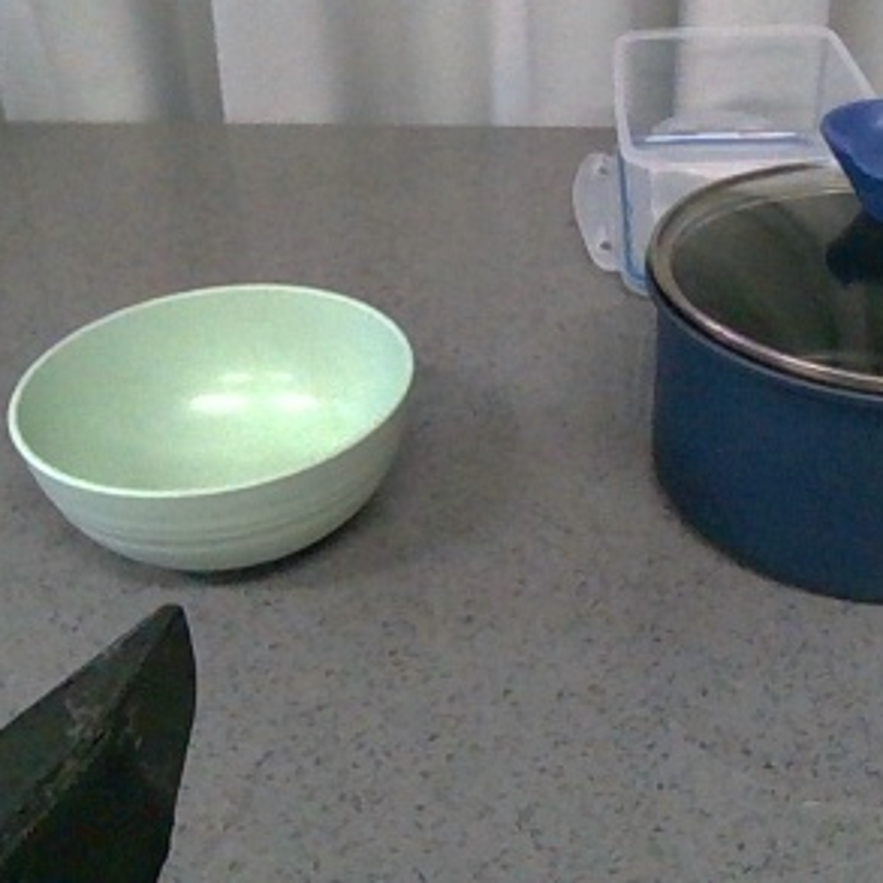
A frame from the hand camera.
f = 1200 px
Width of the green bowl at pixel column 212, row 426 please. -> 126 mm
